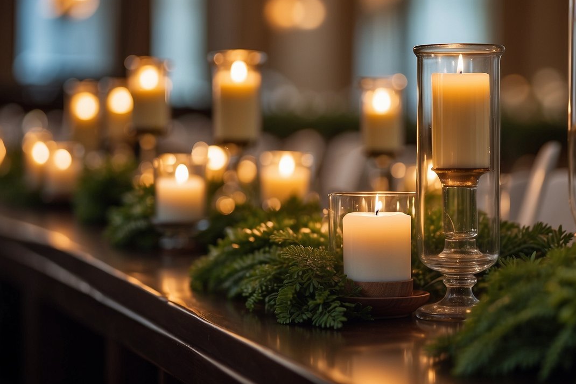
What's the actual width across the glass hurricane holder at 456,167?
Around 0.09 m
What's the distance from my viewpoint to the glass hurricane holder at 456,167?
Around 1.44 m
What is the length of the glass hurricane holder at 456,167 at its widest or tallest, whichever is longer?
Around 0.31 m
